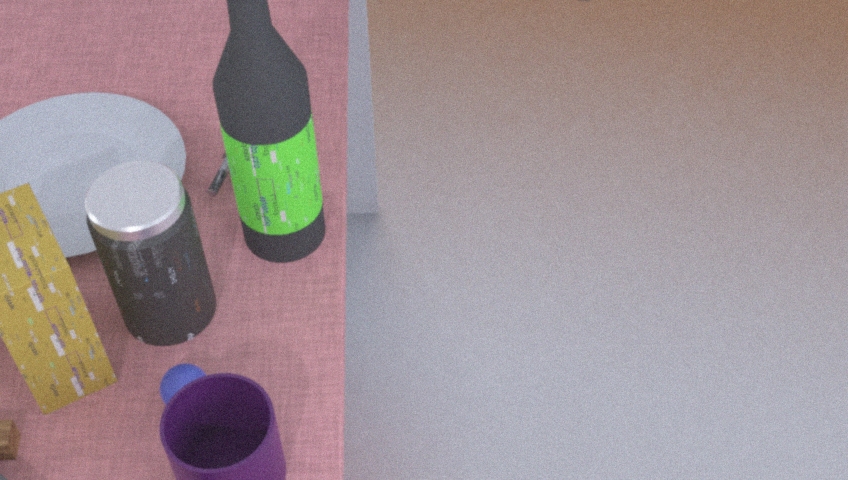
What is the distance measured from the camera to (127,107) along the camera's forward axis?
107.8 cm

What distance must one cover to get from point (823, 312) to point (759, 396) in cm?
22.5

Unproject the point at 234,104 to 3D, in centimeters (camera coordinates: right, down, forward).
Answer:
(-14.7, -10.5, 82.1)

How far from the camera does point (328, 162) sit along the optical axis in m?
1.045

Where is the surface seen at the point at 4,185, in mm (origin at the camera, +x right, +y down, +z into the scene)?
(-405, -53, 1021)

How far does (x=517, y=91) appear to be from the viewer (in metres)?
2.224

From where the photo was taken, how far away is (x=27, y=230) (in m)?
0.784

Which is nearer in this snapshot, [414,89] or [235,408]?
[235,408]

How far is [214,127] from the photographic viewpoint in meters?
1.078

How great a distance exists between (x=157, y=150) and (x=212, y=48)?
0.562 ft

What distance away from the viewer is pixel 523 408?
5.669 ft

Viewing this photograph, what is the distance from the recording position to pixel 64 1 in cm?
121.4

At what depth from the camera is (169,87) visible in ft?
3.666

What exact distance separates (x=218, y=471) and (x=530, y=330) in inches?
44.79

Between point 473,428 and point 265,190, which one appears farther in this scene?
point 473,428

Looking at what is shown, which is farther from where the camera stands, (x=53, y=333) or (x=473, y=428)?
(x=473, y=428)

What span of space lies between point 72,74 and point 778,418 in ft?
3.964

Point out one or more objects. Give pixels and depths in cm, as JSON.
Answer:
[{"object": "box", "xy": [45, 309], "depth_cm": 78.0}, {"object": "bolt", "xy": [219, 177], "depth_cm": 101.6}]
